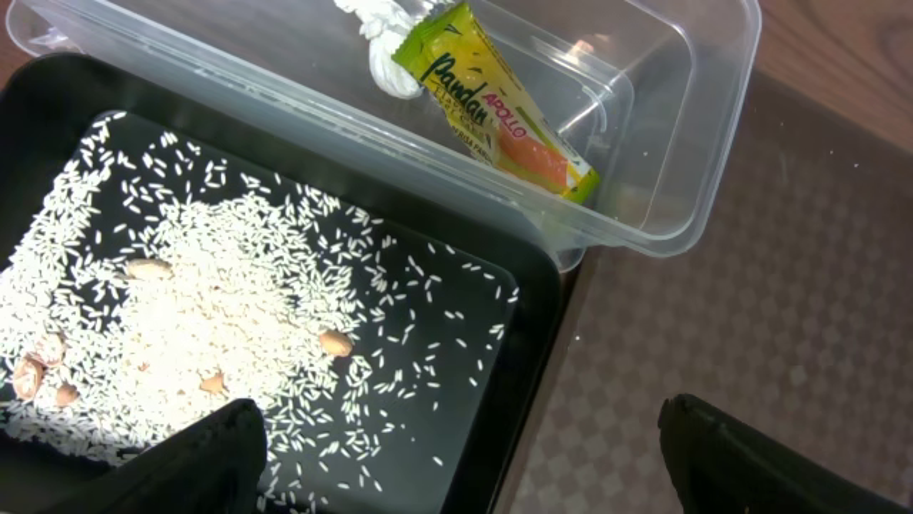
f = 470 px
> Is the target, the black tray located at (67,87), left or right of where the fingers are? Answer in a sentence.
For alignment with the black tray located at (67,87), the direction of travel is left.
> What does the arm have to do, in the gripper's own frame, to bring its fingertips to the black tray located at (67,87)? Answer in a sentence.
Using the gripper's own axes, the move from the fingertips to the black tray located at (67,87) is 7.3 inches left, 1.9 inches up and 6.3 inches forward.
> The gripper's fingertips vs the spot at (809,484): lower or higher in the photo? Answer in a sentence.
The gripper's fingertips are higher in the photo.
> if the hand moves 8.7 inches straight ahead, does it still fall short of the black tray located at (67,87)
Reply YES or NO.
NO
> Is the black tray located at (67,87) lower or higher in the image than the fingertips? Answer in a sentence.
In the image, the black tray located at (67,87) appears higher than the fingertips.
